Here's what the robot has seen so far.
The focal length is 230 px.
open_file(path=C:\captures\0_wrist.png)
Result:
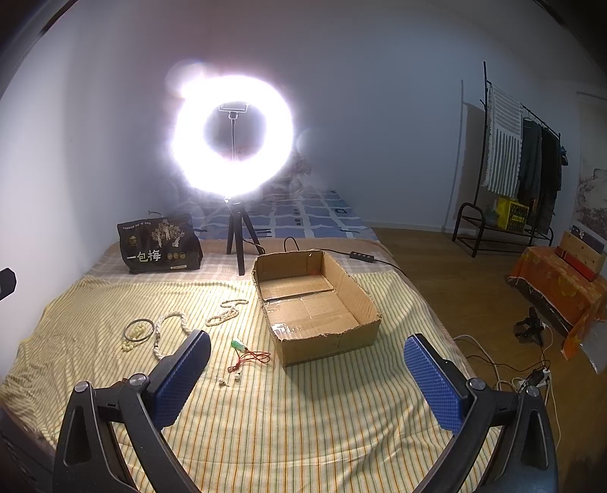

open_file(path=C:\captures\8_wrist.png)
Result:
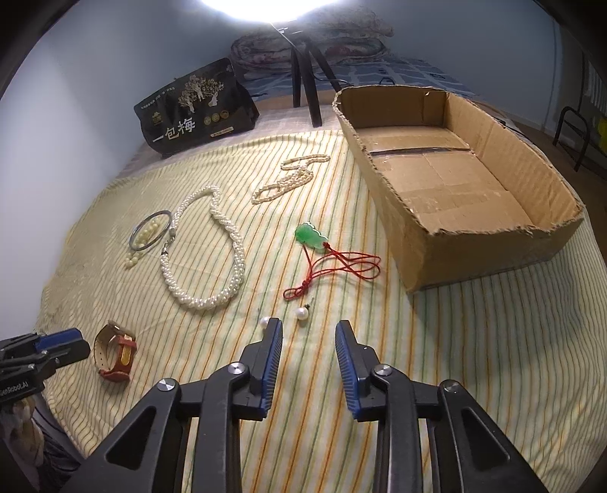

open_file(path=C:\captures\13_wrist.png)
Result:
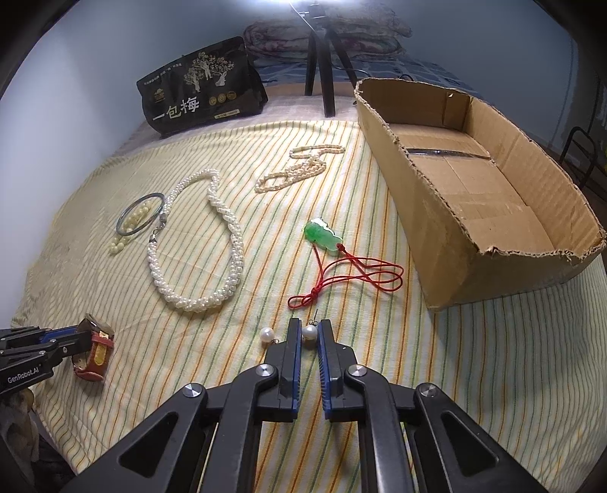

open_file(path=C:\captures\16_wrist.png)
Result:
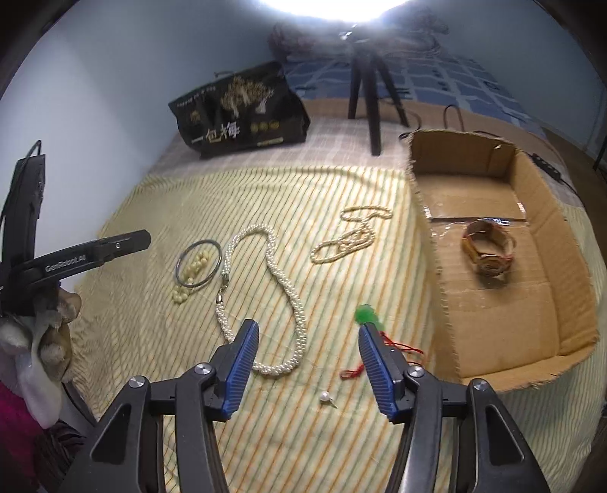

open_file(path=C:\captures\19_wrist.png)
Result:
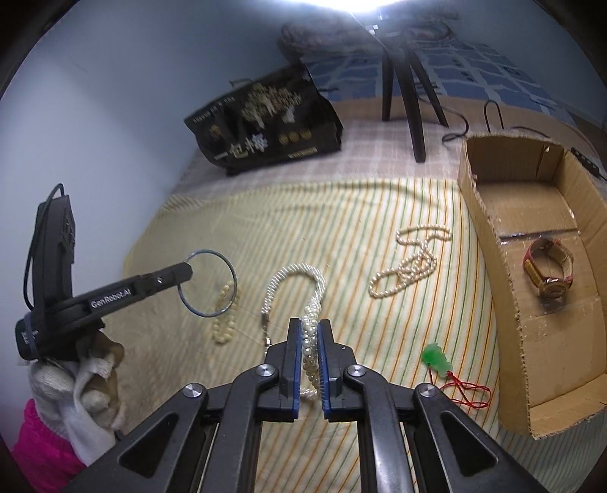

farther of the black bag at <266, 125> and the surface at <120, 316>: surface at <120, 316>
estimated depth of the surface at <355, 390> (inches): 3
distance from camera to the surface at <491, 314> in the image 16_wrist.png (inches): 6
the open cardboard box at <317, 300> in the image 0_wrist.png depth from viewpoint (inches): 19
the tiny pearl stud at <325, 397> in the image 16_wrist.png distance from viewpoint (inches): 7
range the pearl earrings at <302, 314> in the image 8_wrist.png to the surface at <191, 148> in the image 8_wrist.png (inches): 16
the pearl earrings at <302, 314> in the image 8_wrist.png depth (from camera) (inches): 6
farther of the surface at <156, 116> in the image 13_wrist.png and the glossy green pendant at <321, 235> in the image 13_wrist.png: surface at <156, 116> in the image 13_wrist.png
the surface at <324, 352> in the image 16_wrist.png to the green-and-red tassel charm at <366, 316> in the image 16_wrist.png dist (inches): 2
